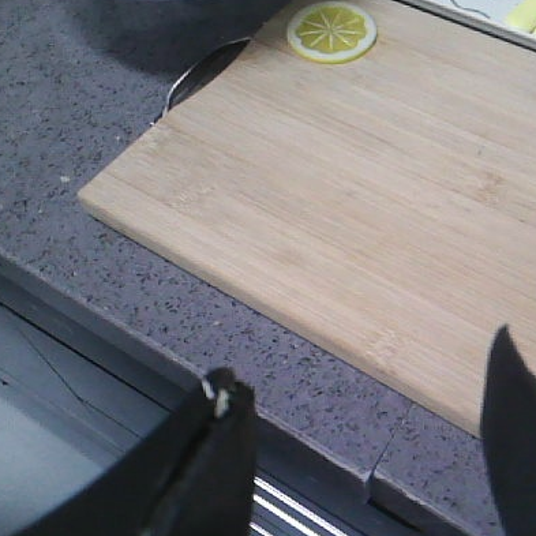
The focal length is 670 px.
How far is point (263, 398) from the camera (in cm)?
30.8
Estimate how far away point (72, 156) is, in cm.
39.6
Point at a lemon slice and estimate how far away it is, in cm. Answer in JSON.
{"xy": [332, 32], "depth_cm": 43.3}
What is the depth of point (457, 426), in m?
0.300
